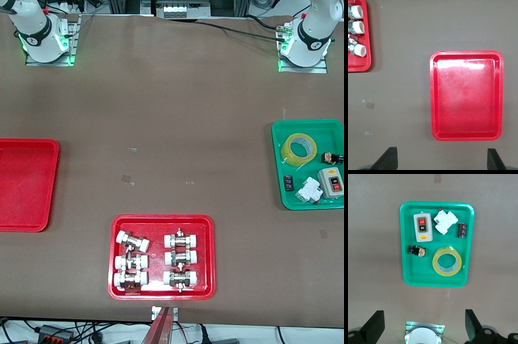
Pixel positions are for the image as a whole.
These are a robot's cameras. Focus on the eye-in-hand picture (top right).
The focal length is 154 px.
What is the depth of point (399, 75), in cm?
58.2
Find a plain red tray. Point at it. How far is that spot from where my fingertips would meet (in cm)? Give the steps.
Where the fingertips would meet: pixel (443, 151), depth: about 16.4 cm
Plain red tray: pixel (466, 95), depth: about 58.7 cm
Ahead = object depth - fingertip depth = 58.7 - 16.4 = 42.3 cm
Right of the fingertips: about 5.9 cm
Down from the fingertips: about -6.0 cm
Distance = sqrt(ahead^2 + right^2 + down^2) = sqrt(42.3^2 + 5.9^2 + (-6.0)^2) = 43.1 cm
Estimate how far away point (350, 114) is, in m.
0.60
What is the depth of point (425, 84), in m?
0.58
